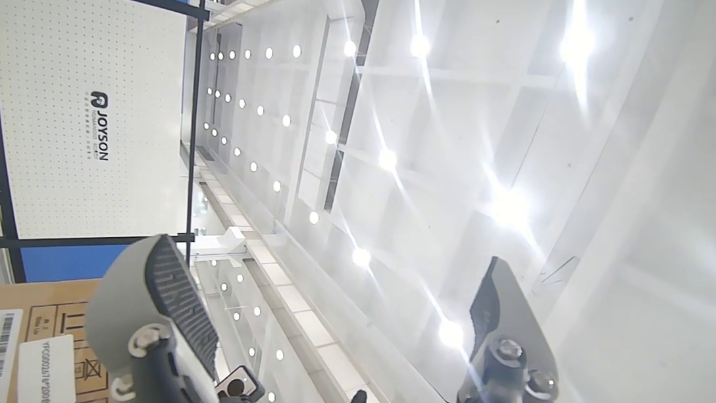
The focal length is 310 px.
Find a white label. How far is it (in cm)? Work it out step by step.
Pixel: (46, 363)
Edge pixels: (18, 377), (73, 374)
Apparent span = √((73 − 18)² + (377 − 374)²) = 55 px
Physical span ≈ 3.1 cm
Depth = focal length × physical span / apparent span = 310 × 3.1 / 55 = 17.5 cm
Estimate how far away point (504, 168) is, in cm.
362.5
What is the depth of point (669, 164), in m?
2.40
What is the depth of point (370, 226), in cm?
554.8
